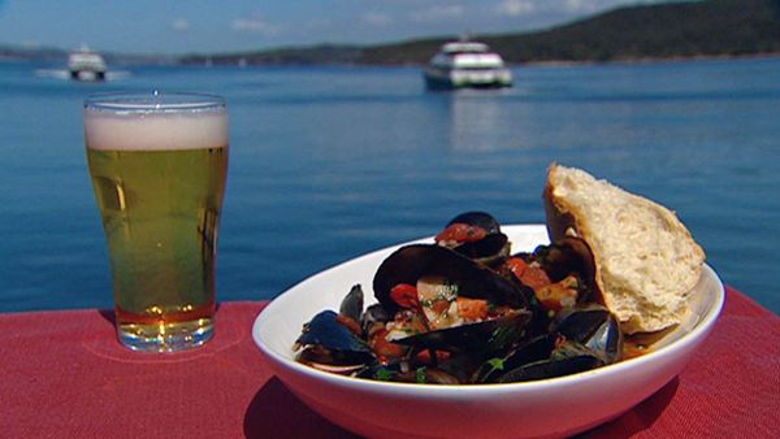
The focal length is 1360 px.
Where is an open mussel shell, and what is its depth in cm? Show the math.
Pixel: (446, 268)
Edges: (380, 266), (521, 292)
Size in pixels = √((521 - 380)² + (292 - 266)²) = 143 px
True size ≈ 6.8 cm
Depth = focal length · true size / size in pixels = 1360 · 6.8 / 143 = 64.7 cm
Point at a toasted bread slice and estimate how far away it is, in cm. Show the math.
Pixel: (627, 247)
Edges: (551, 165), (684, 312)
Size in pixels = √((684 - 551)² + (312 - 165)²) = 198 px
True size ≈ 10.0 cm
Depth = focal length · true size / size in pixels = 1360 · 10.0 / 198 = 68.7 cm
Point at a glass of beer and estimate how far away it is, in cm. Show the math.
Pixel: (160, 209)
Edges: (152, 92), (168, 350)
Size in pixels = √((168 - 152)² + (350 - 92)²) = 258 px
True size ≈ 14.1 cm
Depth = focal length · true size / size in pixels = 1360 · 14.1 / 258 = 74.3 cm
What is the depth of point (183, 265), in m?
0.75
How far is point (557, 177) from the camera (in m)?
0.72
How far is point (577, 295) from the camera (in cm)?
65.4
